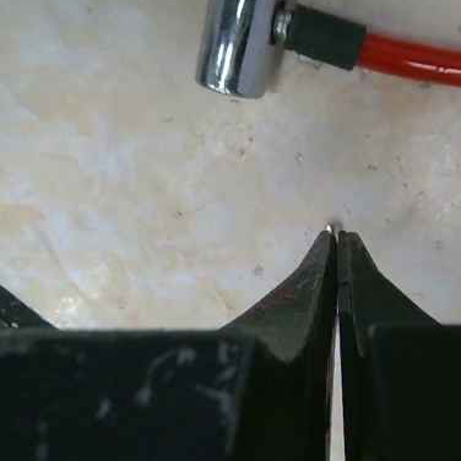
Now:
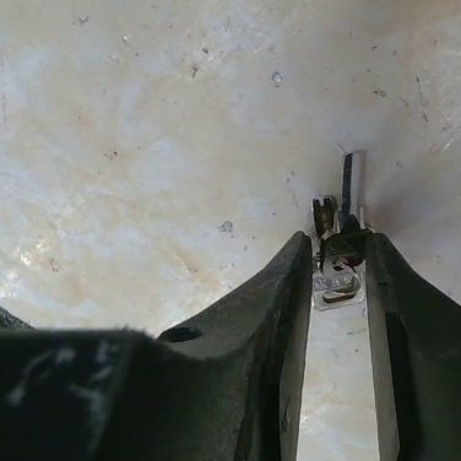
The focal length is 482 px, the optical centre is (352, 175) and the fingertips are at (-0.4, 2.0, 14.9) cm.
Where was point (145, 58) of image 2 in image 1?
[208, 145]
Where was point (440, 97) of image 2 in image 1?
[415, 170]
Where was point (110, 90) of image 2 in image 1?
[182, 167]
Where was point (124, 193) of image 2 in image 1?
[183, 244]
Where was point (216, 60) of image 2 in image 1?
[257, 146]
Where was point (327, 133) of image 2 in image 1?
[335, 197]
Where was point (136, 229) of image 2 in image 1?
[189, 273]
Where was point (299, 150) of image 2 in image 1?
[315, 210]
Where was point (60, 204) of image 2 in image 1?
[134, 253]
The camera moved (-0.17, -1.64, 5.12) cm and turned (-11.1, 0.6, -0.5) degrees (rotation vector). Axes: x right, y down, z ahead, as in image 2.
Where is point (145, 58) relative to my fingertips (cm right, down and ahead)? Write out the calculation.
Same point in image 1: (208, 145)
Lens distortion: small
Without the rotation = (208, 145) rotated by (11.1, -0.6, 0.5) degrees = (198, 47)
Disparity in x = 198 - 145 = 53 px
Pixels from centre = 198 - 352 = -154 px
Depth = (focal length · move right - pixels from centre · move ahead) / disparity = (482 · (-0.17) - (-154) · 5.12) / 53 = (-81.94 - (-788.48)) / 53 = 706.54 / 53 = 13.3 cm
Right of the camera = (x - centre x) · depth / focal length = (145 - 352) · 13.3 / 482 = -5.7 cm
Down from the camera = (y - centre y) · depth / focal length = (58 - 175) · 13.3 / 482 = -3.2 cm
From the fingertips = (right, down, depth) - fingertips = (-5.7, -3.2, 13.3) - (-0.4, 2.0, 14.9) = (-5.3, -5.2, -1.6) cm
Would the fingertips close on that exact spot? no
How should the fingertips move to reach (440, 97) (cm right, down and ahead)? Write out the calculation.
Same point in image 1: (415, 170)
Lens distortion: small
Without the rotation = (415, 170) rotated by (11.1, -0.6, 0.5) degrees = (412, 76)
Disparity in x = 412 - 440 = -28 px
Pixels from centre = 412 - 352 = 60 px
Depth = (focal length · move right - pixels from centre · move ahead) / disparity = (482 · (-0.17) - 60 · 5.12) / (-28) = (-81.94 - 307.2) / (-28) = -389.14 / (-28) = 13.9 cm
Right of the camera = (x - centre x) · depth / focal length = (440 - 352) · 13.9 / 482 = 2.5 cm
Down from the camera = (y - centre y) · depth / focal length = (97 - 175) · 13.9 / 482 = -2.2 cm
From the fingertips = (right, down, depth) - fingertips = (2.5, -2.2, 13.9) - (-0.4, 2.0, 14.9) = (2.9, -4.2, -1.0) cm
Would the fingertips close on that exact spot? no
